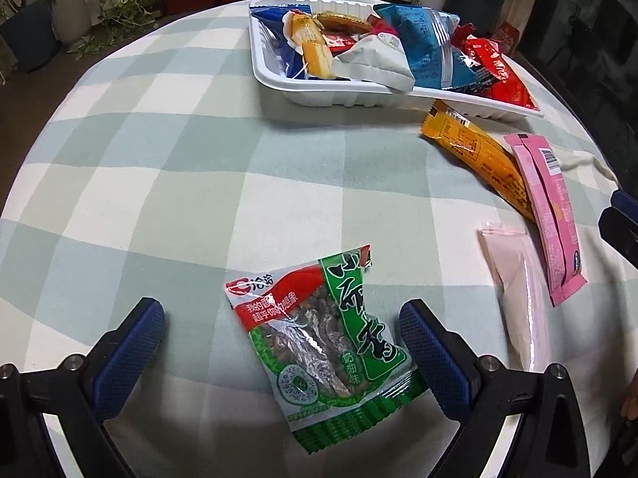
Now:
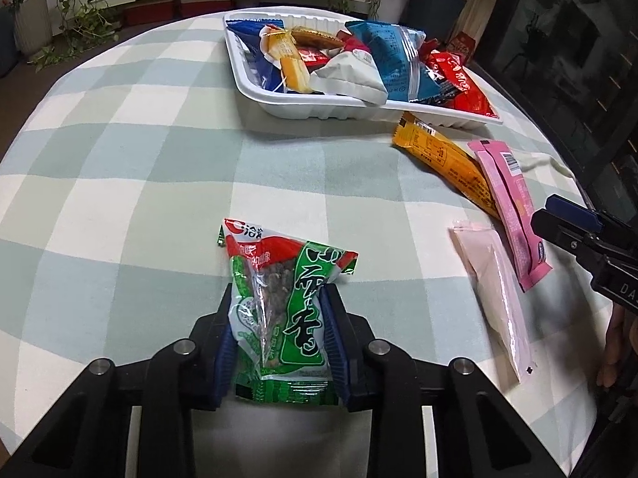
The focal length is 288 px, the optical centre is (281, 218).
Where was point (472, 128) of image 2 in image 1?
[510, 121]
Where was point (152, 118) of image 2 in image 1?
[174, 107]
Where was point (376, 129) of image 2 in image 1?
[405, 118]
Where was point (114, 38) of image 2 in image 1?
[154, 27]
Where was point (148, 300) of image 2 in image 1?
[151, 289]
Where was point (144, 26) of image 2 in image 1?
[180, 14]
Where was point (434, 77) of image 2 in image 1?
[470, 64]
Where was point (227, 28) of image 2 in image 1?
[251, 14]
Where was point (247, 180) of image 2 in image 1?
[261, 171]
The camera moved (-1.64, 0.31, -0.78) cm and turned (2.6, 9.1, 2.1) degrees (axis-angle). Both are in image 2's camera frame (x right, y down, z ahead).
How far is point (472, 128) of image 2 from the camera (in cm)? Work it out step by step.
Same point in image 1: (510, 121)
Lens distortion: too large to triangulate
Depth ≈ 23.4 cm
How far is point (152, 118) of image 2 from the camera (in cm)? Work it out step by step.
Same point in image 1: (174, 107)
Lens distortion: too large to triangulate
Depth ≈ 17.8 cm
